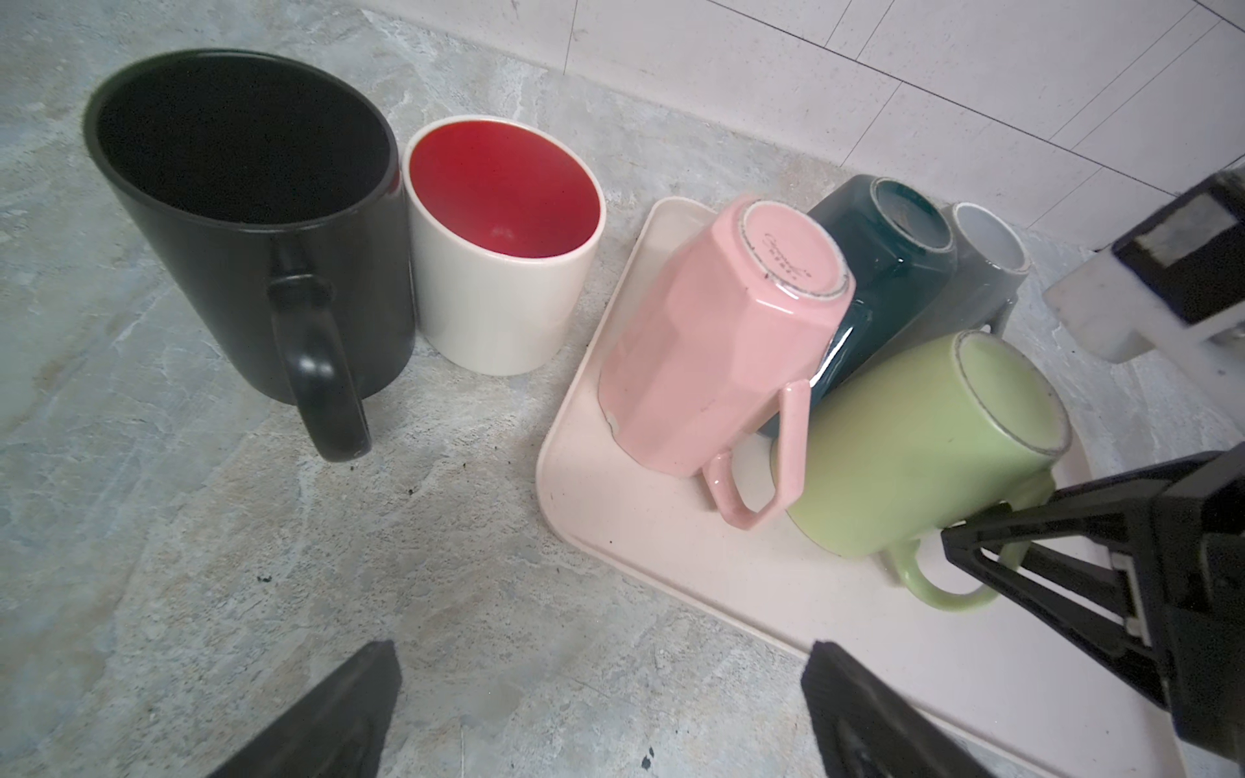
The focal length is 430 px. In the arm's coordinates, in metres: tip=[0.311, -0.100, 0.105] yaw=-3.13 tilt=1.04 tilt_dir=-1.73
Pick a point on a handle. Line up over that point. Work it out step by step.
Handle: pixel (300, 295)
Going straight down, the gripper lands at: (527, 683)
Offset right in the image ≈ -0.092 m
Offset up in the image ≈ 0.094 m
Image right, in the arm's axes = (cos(yaw), sin(yaw)) = (cos(-3.13), sin(-3.13)) = (-1.000, -0.012)
Image up, in the arm's axes = (-sin(yaw), cos(yaw)) = (0.012, -1.000)
Move = offset right · image right + offset up · image up = -0.092 · (-1.000, -0.012) + 0.094 · (0.012, -1.000) = (0.093, -0.093) m
New position = tip + move = (0.311, -0.100) + (0.093, -0.093) = (0.404, -0.193) m
Length of the move = √(0.093² + (-0.093)²) = 0.132 m
Lined up already (within 0.02 m)? 0.132 ≥ 0.02, so no
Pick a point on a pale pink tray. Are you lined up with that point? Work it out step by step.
Pale pink tray: pixel (983, 668)
Going straight down, the gripper lands at: (527, 683)
Offset right in the image ≈ 0.249 m
Offset up in the image ≈ 0.007 m
Image right, in the arm's axes = (cos(yaw), sin(yaw)) = (cos(-3.13), sin(-3.13)) = (-1.000, -0.012)
Image up, in the arm's axes = (-sin(yaw), cos(yaw)) = (0.012, -1.000)
Move = offset right · image right + offset up · image up = 0.249 · (-1.000, -0.012) + 0.007 · (0.012, -1.000) = (-0.249, -0.010) m
New position = tip + move = (0.311, -0.100) + (-0.249, -0.010) = (0.062, -0.110) m
Length of the move = √((-0.249)² + (-0.010)²) = 0.249 m
Lined up (within 0.02 m)? 0.249 ≥ 0.02, so no
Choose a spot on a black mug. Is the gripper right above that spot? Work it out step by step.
Black mug: pixel (244, 152)
Going straight down, the gripper lands at: (527, 683)
Offset right in the image ≈ -0.136 m
Offset up in the image ≈ 0.166 m
Image right, in the arm's axes = (cos(yaw), sin(yaw)) = (cos(-3.13), sin(-3.13)) = (-1.000, -0.012)
Image up, in the arm's axes = (-sin(yaw), cos(yaw)) = (0.012, -1.000)
Move = offset right · image right + offset up · image up = -0.136 · (-1.000, -0.012) + 0.166 · (0.012, -1.000) = (0.138, -0.164) m
New position = tip + move = (0.311, -0.100) + (0.138, -0.164) = (0.449, -0.264) m
Length of the move = √(0.138² + (-0.164)²) = 0.214 m
Lined up (within 0.02 m)? 0.214 ≥ 0.02, so no
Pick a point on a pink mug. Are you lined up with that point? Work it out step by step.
Pink mug: pixel (715, 358)
Going straight down, the gripper lands at: (527, 683)
Offset right in the image ≈ 0.049 m
Offset up in the image ≈ 0.096 m
Image right, in the arm's axes = (cos(yaw), sin(yaw)) = (cos(-3.13), sin(-3.13)) = (-1.000, -0.012)
Image up, in the arm's axes = (-sin(yaw), cos(yaw)) = (0.012, -1.000)
Move = offset right · image right + offset up · image up = 0.049 · (-1.000, -0.012) + 0.096 · (0.012, -1.000) = (-0.048, -0.097) m
New position = tip + move = (0.311, -0.100) + (-0.048, -0.097) = (0.263, -0.197) m
Length of the move = √((-0.048)² + (-0.097)²) = 0.108 m
Lined up (within 0.02 m)? 0.108 ≥ 0.02, so no
